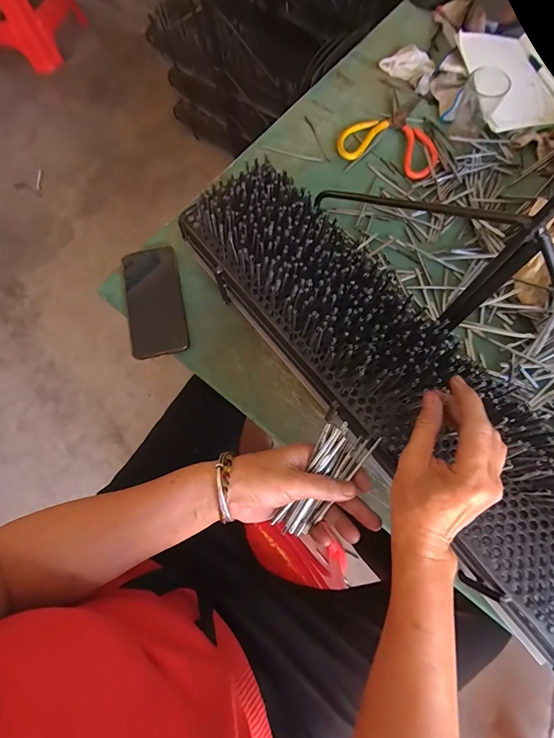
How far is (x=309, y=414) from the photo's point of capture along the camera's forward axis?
17.68 inches

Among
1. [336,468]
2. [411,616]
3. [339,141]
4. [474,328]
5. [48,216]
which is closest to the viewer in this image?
[411,616]

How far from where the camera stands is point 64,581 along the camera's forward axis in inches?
11.62

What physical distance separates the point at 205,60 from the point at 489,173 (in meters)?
0.981

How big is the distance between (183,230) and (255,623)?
48.1cm

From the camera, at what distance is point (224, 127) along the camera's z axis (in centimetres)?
128.0

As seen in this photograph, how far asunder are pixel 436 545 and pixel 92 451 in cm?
104.6

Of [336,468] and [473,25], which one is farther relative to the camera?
[473,25]

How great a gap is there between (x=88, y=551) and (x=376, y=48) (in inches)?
34.82

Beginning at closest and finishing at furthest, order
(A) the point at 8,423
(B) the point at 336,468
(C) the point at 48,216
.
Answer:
(B) the point at 336,468 → (A) the point at 8,423 → (C) the point at 48,216

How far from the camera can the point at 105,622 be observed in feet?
0.910

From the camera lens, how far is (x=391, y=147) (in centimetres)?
57.4

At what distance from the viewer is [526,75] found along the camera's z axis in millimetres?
591

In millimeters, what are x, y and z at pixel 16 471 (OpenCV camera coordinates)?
(-756, 296, 1027)

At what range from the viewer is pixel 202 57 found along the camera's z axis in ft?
3.521

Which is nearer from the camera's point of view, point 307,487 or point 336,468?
point 307,487

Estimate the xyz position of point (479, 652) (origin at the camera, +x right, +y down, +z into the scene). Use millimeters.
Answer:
(256, 359, 448)

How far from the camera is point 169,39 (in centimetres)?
107.3

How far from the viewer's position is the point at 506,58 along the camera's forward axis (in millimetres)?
595

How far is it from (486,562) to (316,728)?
0.857 ft

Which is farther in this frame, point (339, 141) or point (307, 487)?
point (339, 141)

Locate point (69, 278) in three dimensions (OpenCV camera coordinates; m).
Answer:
(-0.739, -0.321, 1.262)

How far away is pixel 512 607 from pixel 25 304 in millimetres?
1468
